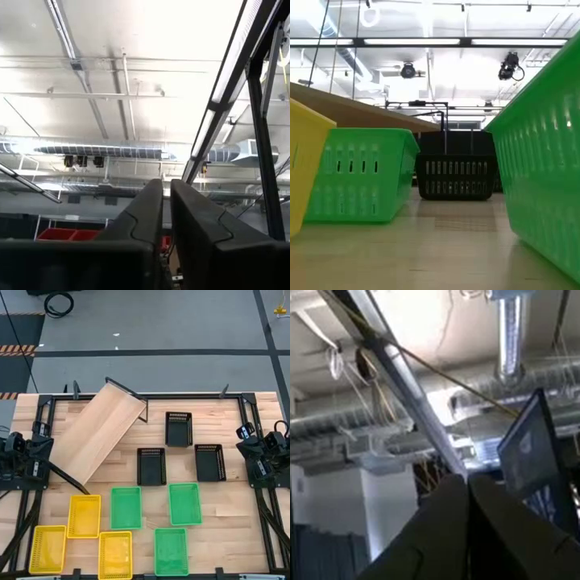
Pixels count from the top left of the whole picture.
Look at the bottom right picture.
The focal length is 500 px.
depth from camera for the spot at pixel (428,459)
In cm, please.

Maybe 529.8 cm.

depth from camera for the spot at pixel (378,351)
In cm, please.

Maybe 287.9 cm.

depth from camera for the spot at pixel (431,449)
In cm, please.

Maybe 497.7 cm.

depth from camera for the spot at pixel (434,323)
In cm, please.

Maybe 373.4 cm.

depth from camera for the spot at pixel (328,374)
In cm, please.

Maybe 422.6 cm.

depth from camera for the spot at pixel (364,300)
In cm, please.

Maybe 253.0 cm.

